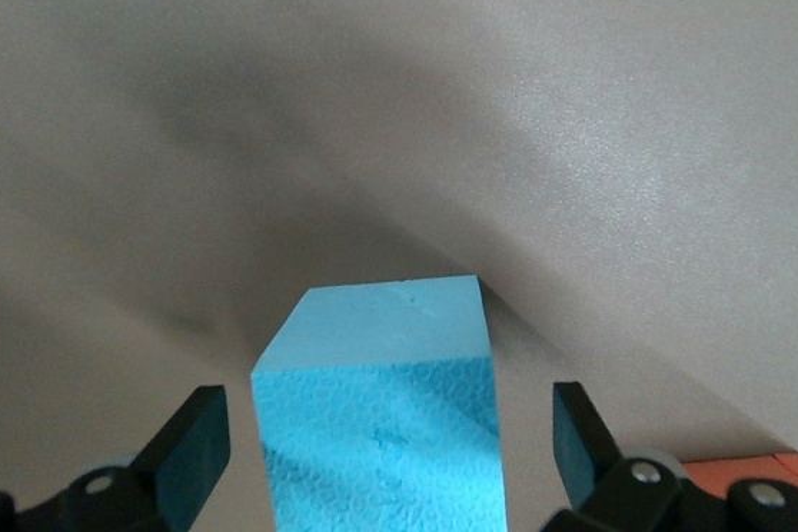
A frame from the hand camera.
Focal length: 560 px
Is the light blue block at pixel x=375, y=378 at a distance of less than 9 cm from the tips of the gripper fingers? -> yes
